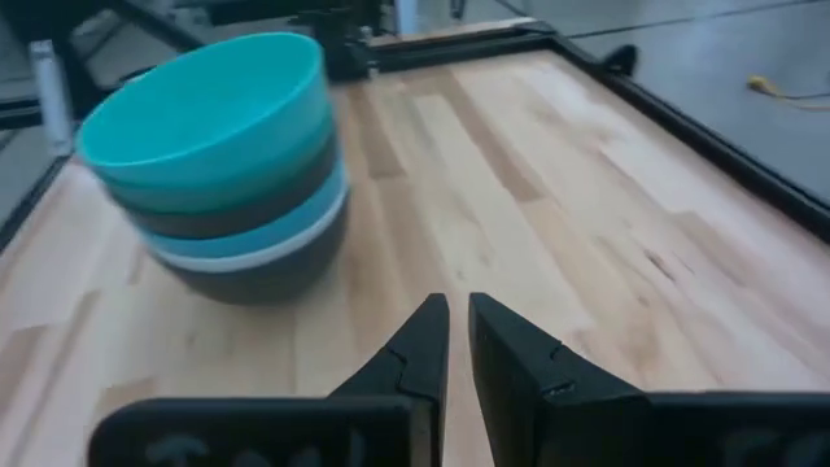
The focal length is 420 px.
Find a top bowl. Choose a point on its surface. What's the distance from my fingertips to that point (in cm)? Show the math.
Where the fingertips would meet: pixel (457, 306), depth ~ 10.9 cm
Top bowl: pixel (197, 125), depth ~ 30.7 cm
Forward = object depth - fingertip depth = 30.7 - 10.9 = 19.8 cm
Right of the fingertips ~ -17.1 cm
Down from the fingertips ~ -9.9 cm
Distance = sqrt(forward**2 + right**2 + down**2) = sqrt(19.8**2 + (-17.1)**2 + (-9.9)**2) = 28.0 cm
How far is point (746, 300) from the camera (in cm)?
31.8
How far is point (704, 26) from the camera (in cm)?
326.2
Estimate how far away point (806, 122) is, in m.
2.19
